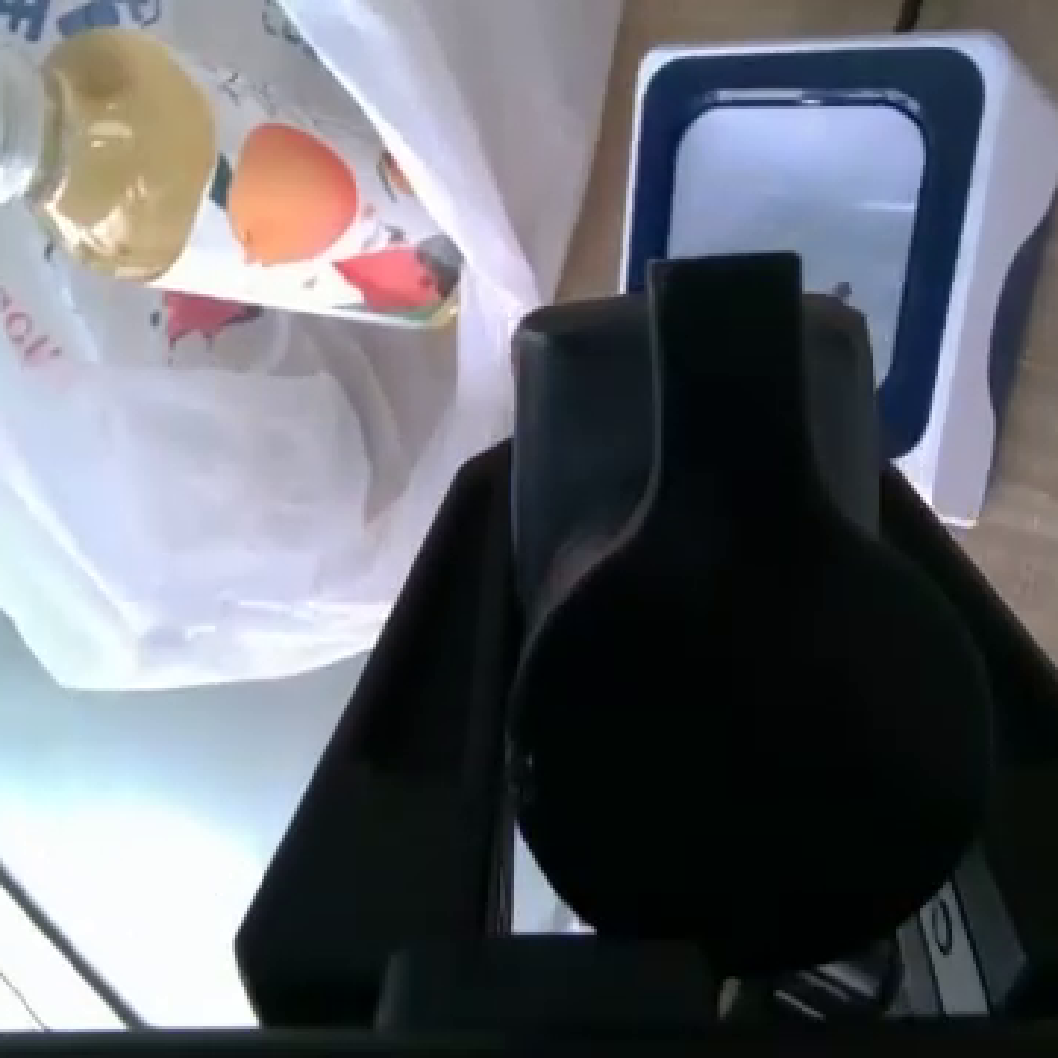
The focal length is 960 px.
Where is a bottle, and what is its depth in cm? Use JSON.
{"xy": [216, 186], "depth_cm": 25.9}
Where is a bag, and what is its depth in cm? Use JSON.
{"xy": [189, 454], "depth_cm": 38.2}
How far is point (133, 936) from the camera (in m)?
1.887
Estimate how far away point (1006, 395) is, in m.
0.249
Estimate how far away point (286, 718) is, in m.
1.619
